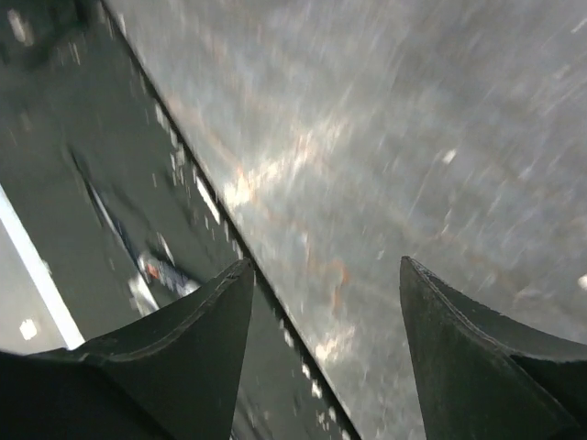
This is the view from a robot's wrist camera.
**what is distance of the surface at (69,203) to the camera**
10.1 in

**Which object lies further away from the lens, the surface at (371,159) or the surface at (85,42)?**
The surface at (85,42)

**What's the camera's distance to the surface at (191,223)?**
9.6 in

**What distance is there between the surface at (85,42) and the surface at (69,203)?**
4.0 in

**How far from the camera would you say the surface at (500,223) is?**
8.1 in

**What's the range from the camera to the surface at (569,271)?**
7.8 in

**How much distance lies between the surface at (569,271) and the surface at (500,223), point to point?**
1.7 in

**I need to know: is the surface at (455,232) over 20 in from the camera?**
Nope

